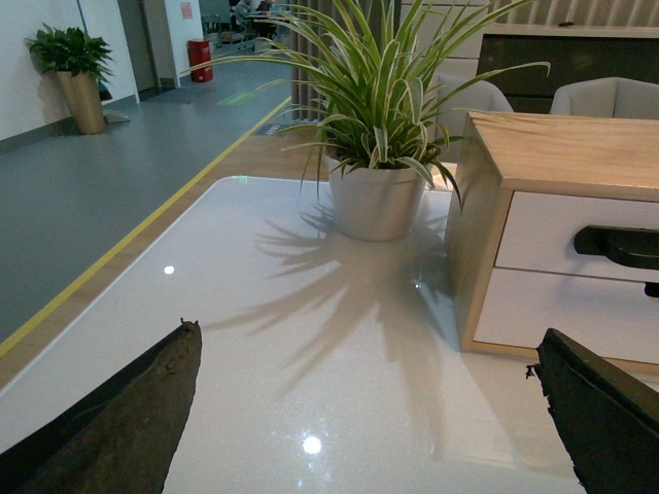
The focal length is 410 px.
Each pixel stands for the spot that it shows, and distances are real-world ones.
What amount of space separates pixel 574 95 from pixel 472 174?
0.876 metres

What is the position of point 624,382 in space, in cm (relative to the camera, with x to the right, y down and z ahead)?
(5.6, 2.5, 7.8)

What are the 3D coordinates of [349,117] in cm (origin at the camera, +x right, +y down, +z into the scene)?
(2.8, -18.5, 56.2)

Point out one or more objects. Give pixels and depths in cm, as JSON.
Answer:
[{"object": "drawer", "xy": [555, 231], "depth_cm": 36.3}]

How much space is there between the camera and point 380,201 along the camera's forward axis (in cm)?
61.4

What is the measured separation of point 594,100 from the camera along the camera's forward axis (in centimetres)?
111.2

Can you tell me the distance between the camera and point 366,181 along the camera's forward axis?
59.6 cm

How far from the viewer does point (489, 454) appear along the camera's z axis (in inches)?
14.17

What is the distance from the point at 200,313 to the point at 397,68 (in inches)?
15.82

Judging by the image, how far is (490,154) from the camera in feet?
1.298

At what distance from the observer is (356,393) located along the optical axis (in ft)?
1.359

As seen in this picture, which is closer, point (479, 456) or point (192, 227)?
point (479, 456)

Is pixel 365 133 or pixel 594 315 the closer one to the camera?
pixel 594 315

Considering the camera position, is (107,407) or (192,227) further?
(192,227)

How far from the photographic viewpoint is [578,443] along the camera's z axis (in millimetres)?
85

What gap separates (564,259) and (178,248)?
530 millimetres

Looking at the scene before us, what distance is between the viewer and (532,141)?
1.434 feet

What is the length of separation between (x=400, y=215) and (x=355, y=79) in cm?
21.0
